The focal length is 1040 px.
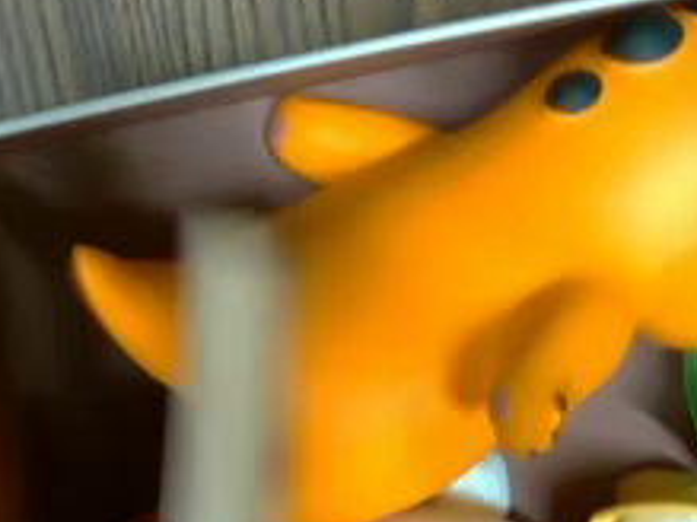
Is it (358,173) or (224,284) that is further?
(358,173)

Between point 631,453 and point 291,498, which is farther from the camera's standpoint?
point 631,453

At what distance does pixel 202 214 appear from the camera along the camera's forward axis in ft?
0.742

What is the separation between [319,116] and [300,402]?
69 millimetres

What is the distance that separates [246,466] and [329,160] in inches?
2.92

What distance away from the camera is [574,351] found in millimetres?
163

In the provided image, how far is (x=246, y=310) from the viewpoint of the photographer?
169 mm

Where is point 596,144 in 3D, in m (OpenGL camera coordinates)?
(0.042, 0.019, -0.186)

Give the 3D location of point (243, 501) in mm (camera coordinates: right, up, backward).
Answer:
(-17, -39, -166)

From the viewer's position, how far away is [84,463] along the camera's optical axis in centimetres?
22.4

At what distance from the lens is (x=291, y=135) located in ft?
0.718

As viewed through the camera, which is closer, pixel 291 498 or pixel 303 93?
pixel 291 498

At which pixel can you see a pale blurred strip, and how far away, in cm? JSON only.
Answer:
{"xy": [230, 405], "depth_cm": 16.7}

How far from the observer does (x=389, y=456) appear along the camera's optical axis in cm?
17.7

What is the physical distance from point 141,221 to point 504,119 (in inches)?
3.13

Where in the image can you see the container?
[513,33]

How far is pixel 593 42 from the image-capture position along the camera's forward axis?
7.70 inches

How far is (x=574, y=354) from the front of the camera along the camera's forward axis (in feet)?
0.534
